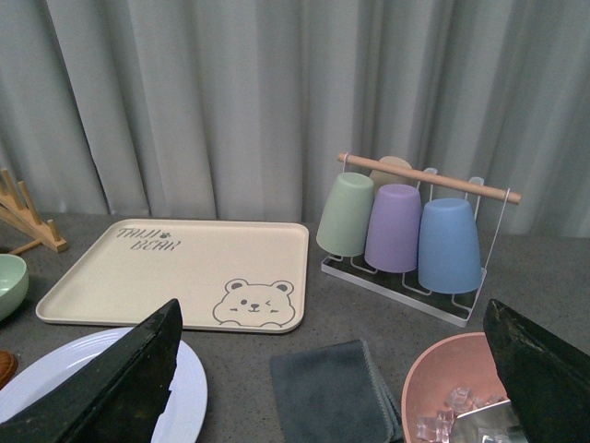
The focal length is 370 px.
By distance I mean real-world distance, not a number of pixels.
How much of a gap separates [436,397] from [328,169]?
439mm

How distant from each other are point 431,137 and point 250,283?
429mm

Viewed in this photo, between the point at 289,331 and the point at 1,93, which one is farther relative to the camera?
the point at 1,93

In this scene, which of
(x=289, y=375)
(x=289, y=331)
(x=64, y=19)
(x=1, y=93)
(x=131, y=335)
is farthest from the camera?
(x=1, y=93)

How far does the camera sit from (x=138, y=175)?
729 millimetres

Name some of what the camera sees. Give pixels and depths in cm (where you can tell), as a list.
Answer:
- pink bowl (433,368): 34.8 cm
- rack (406,277)

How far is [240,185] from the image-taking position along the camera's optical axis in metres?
0.715

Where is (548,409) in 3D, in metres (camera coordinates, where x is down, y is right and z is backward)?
(0.040, 0.054, -0.078)

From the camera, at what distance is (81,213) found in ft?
2.562

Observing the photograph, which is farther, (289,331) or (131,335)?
(289,331)

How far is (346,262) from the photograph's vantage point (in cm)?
61.0

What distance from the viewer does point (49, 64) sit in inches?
24.24

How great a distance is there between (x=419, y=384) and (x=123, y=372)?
0.324 metres

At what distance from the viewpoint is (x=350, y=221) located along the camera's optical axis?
0.519 meters

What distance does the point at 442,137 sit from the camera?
0.677m

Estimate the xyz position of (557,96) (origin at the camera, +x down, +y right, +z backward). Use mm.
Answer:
(-212, 429, -595)

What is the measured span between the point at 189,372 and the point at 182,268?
237 millimetres

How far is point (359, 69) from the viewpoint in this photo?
0.595m
